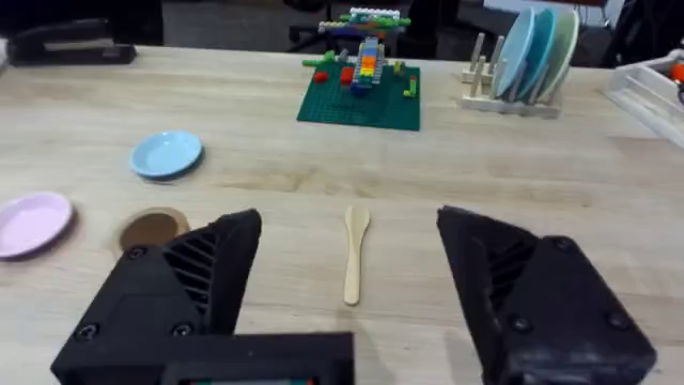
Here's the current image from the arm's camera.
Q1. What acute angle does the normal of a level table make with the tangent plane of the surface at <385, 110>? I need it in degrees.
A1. 89°

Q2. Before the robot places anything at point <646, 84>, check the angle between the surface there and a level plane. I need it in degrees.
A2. 85°

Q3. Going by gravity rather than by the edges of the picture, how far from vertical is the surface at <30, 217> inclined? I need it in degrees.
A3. 87°

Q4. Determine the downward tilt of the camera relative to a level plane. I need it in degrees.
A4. 47°

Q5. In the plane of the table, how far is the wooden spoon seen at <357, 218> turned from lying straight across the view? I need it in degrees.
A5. 87°

